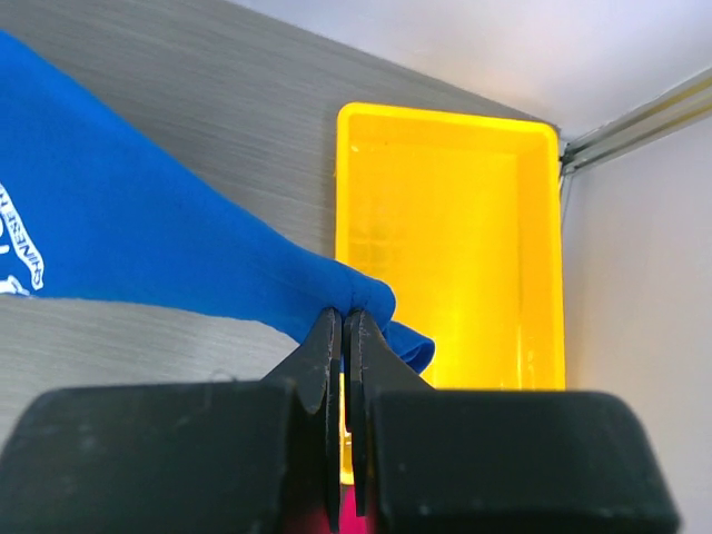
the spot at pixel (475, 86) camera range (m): 0.518
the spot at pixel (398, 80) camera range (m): 0.513
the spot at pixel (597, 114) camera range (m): 0.503
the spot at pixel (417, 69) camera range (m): 0.516
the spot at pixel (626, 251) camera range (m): 0.460
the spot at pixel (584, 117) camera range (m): 0.517
